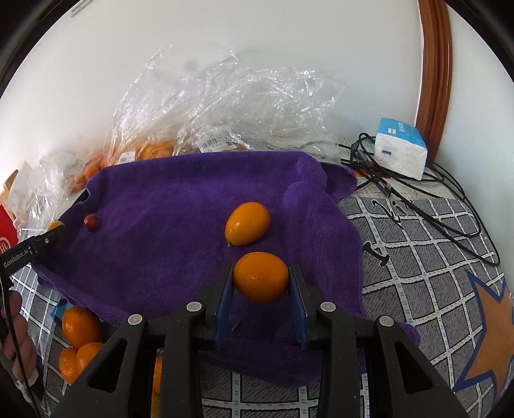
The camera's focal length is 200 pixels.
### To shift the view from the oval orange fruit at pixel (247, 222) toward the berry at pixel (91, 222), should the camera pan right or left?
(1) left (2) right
1

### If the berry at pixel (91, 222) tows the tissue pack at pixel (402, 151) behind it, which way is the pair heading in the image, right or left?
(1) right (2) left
2

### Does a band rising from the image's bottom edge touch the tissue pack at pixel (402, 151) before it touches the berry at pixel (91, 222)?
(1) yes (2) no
2

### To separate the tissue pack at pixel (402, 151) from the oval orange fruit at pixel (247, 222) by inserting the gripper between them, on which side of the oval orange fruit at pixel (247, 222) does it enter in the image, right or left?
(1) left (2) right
2

